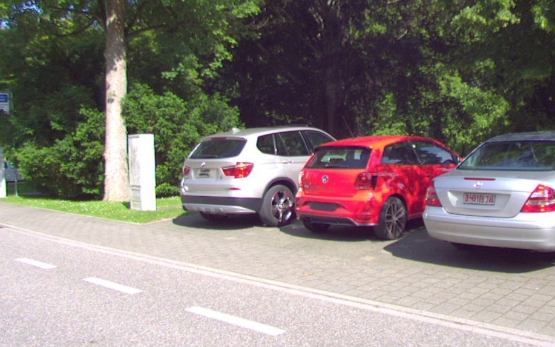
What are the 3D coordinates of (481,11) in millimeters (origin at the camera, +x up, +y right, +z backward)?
(3902, 5069, -14451)

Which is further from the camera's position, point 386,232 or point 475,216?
point 386,232

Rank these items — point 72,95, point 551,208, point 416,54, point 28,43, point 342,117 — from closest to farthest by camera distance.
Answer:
point 551,208 → point 72,95 → point 28,43 → point 416,54 → point 342,117

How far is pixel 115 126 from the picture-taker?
58.9 ft

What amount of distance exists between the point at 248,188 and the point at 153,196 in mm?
4271

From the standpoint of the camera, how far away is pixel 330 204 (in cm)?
849

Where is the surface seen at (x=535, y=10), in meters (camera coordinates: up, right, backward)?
(4.29, 6.99, -15.62)

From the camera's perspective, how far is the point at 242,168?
997cm

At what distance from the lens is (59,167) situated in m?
19.0

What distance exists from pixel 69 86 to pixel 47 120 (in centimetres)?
139

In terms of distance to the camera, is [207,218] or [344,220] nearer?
[344,220]

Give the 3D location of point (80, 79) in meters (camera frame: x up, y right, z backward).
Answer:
(3.28, -6.92, -22.07)

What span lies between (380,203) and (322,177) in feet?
2.92

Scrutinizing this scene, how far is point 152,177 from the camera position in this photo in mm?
13510

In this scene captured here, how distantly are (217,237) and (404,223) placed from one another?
310cm

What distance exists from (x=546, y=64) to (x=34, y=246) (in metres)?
12.8

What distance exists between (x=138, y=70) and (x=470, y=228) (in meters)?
24.4

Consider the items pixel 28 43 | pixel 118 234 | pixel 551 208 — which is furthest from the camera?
pixel 28 43

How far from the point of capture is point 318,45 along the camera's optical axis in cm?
3488

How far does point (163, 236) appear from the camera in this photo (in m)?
10.4

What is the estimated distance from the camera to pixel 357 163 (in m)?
8.42

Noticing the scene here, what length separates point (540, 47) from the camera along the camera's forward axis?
15.9 metres

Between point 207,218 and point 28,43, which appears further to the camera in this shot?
point 28,43
